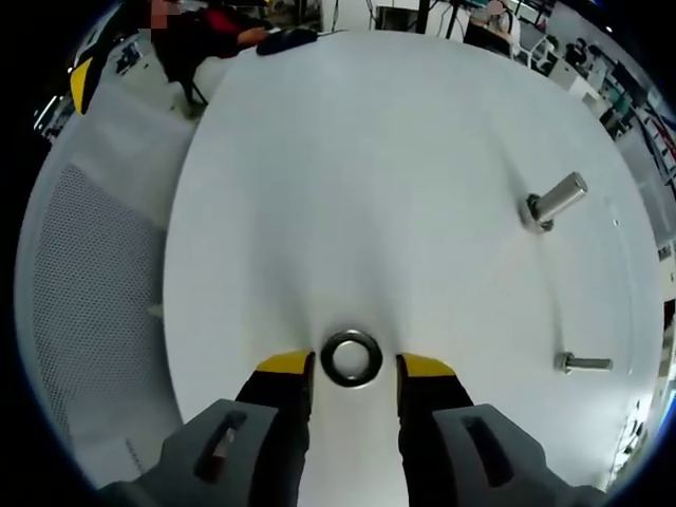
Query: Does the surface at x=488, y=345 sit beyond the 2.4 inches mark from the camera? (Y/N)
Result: Y
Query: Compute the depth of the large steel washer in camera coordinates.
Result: 4.6 inches
